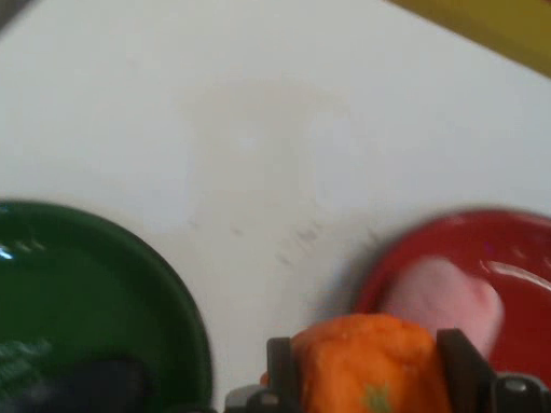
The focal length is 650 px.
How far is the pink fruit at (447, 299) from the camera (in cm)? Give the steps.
Actual size ~ 6.2 cm
Edge pixels: (398, 276), (500, 325)
Size in pixels = sqrt((500 - 398)**2 + (325 - 276)**2) = 113 px
Depth = focal length * actual size / size in pixels = 650 * 6.2 / 113 = 35.7 cm
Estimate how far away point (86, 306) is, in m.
0.385
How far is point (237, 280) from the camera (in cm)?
41.7
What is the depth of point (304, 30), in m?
0.529
